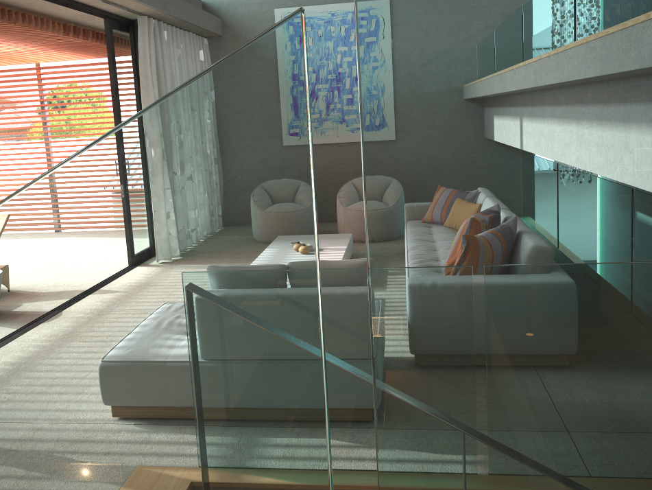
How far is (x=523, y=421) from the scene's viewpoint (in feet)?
1.84

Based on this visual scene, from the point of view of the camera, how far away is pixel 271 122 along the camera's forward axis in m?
0.53

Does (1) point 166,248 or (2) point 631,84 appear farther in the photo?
(1) point 166,248

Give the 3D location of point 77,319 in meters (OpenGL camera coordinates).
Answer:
(-0.24, -0.07, -0.59)

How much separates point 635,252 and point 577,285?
5cm

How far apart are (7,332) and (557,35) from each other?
58cm

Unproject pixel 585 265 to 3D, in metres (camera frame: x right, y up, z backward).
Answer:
(0.22, -0.02, -0.52)

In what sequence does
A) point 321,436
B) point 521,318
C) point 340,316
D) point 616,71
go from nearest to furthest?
point 616,71 → point 521,318 → point 321,436 → point 340,316

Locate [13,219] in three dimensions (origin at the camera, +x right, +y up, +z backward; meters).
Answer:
(-0.30, 0.02, -0.58)

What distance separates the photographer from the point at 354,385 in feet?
9.42

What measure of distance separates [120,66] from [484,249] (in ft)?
24.0

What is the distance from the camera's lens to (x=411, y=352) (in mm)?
561

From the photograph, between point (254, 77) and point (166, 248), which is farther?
point (166, 248)

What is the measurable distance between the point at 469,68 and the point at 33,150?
2047cm

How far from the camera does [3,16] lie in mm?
5814

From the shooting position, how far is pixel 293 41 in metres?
0.51

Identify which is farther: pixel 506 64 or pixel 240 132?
pixel 240 132

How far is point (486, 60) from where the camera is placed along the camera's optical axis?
50 centimetres

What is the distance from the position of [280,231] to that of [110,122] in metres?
9.88

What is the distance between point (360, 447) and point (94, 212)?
2.59 metres

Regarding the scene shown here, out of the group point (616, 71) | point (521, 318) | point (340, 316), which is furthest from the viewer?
point (340, 316)

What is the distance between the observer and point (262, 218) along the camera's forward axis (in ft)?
1.81

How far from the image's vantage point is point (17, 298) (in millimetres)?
598
